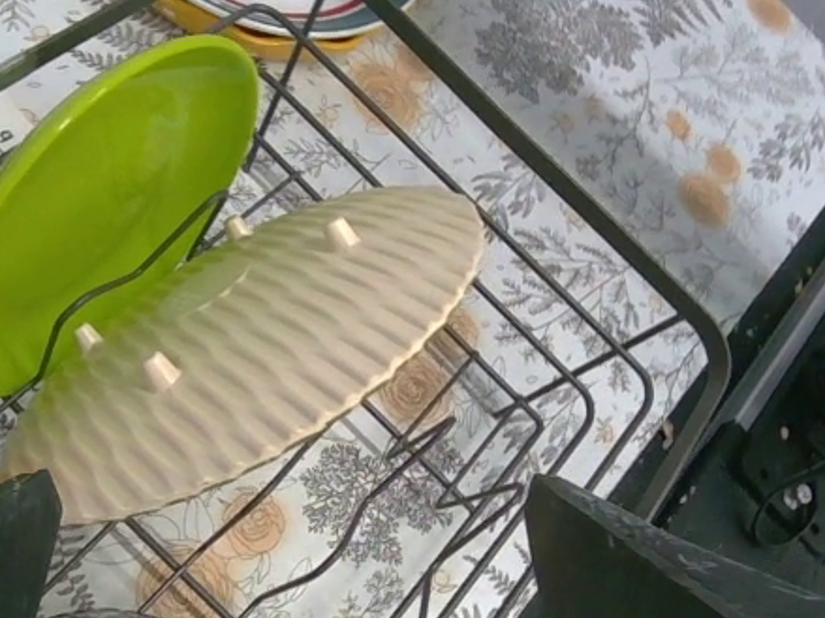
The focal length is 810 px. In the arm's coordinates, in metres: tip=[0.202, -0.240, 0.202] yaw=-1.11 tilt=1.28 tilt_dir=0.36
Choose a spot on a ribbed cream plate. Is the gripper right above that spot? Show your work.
Ribbed cream plate: pixel (284, 322)
Where the gripper would land: (146, 609)
Gap right in the picture ≈ 0.016 m
Gap up in the picture ≈ 0.062 m
Picture right, in the arm's axes = (cos(yaw), sin(yaw)) = (cos(-1.11), sin(-1.11)) = (0.445, -0.896)
Picture up, in the arm's axes = (-sin(yaw), cos(yaw)) = (0.896, 0.445)
Move = gap right · picture right + gap up · picture up = 0.016 · (0.445, -0.896) + 0.062 · (0.896, 0.445) = (0.063, 0.013) m
Target = tip + move = (0.202, -0.240) + (0.063, 0.013) = (0.265, -0.227) m
Distance to move = √(0.063² + 0.013²) = 0.064 m
Lined up (within 0.02 m)? 0.064 ≥ 0.02, so no
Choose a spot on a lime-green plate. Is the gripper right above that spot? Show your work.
Lime-green plate: pixel (136, 149)
Where the gripper would land: (146, 609)
Gap right in the picture ≈ -0.026 m
Gap up in the picture ≈ 0.127 m
Picture right, in the arm's axes = (cos(yaw), sin(yaw)) = (cos(-1.11), sin(-1.11)) = (0.445, -0.896)
Picture up, in the arm's axes = (-sin(yaw), cos(yaw)) = (0.896, 0.445)
Move = gap right · picture right + gap up · picture up = -0.026 · (0.445, -0.896) + 0.127 · (0.896, 0.445) = (0.102, 0.080) m
Target = tip + move = (0.202, -0.240) + (0.102, 0.080) = (0.304, -0.160) m
Distance to move = √(0.102² + 0.080²) = 0.130 m
Lined up (within 0.02 m)? 0.130 ≥ 0.02, so no
